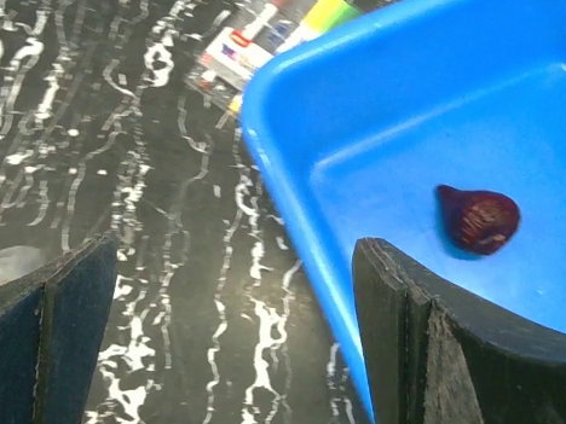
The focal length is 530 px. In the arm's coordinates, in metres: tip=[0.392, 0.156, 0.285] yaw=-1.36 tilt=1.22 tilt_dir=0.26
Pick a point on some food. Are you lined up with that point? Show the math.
Food: pixel (480, 212)
Going straight down, the gripper lands at: (291, 324)
Gap right in the image ~ 0.136 m
Gap up in the image ~ 0.067 m
Image right, in the arm's axes = (cos(yaw), sin(yaw)) = (cos(-1.36), sin(-1.36)) = (0.209, -0.978)
Image up, in the arm's axes = (-sin(yaw), cos(yaw)) = (0.978, 0.209)
Move = gap right * image right + gap up * image up = 0.136 * (0.209, -0.978) + 0.067 * (0.978, 0.209) = (0.094, -0.119) m
New position = tip + move = (0.392, 0.156) + (0.094, -0.119) = (0.486, 0.037) m
Length of the move = sqrt(0.094**2 + (-0.119)**2) = 0.152 m
Lined up (within 0.02 m)? 0.152 >= 0.02, so no
